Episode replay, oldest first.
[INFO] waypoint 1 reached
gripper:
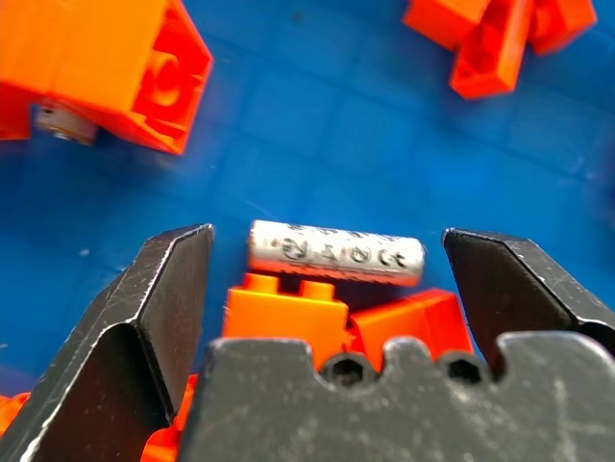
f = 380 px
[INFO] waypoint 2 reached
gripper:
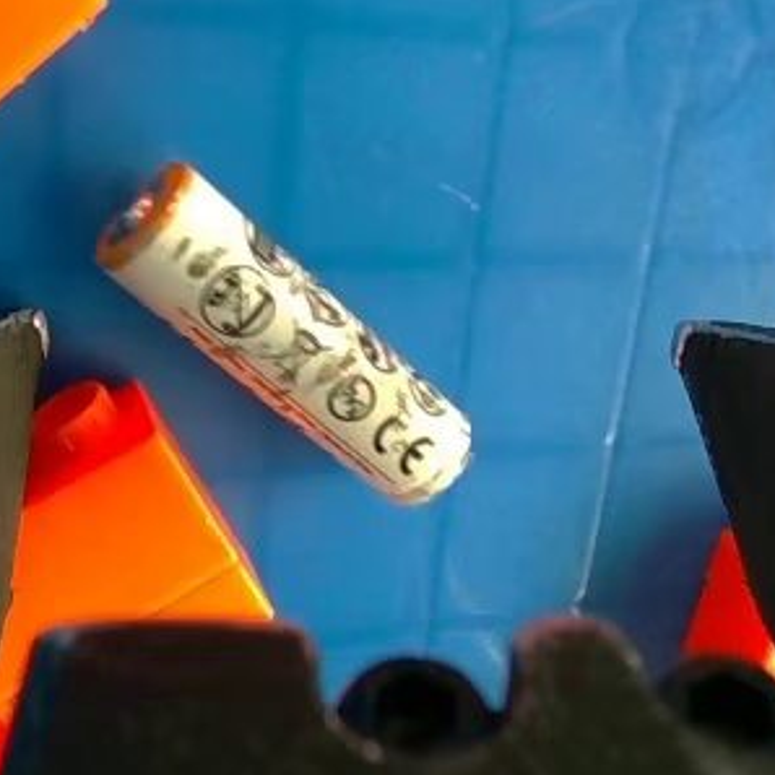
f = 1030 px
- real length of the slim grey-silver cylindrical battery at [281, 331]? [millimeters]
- 49 mm
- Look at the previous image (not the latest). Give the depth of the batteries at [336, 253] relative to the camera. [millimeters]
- 106 mm
